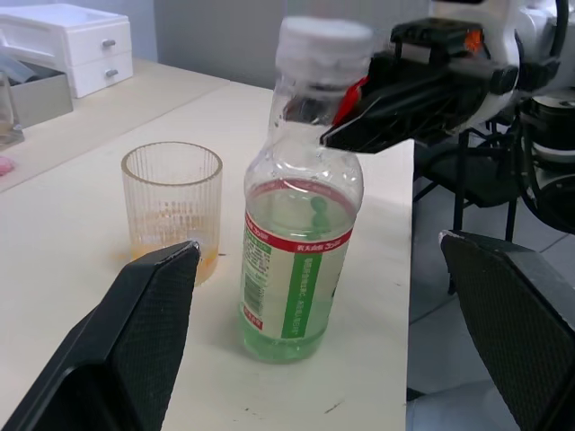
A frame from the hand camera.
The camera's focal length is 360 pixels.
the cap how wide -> I'd put it at 38 mm.
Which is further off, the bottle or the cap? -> Probably the bottle.
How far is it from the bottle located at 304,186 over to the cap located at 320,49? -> The distance is about 63 mm.
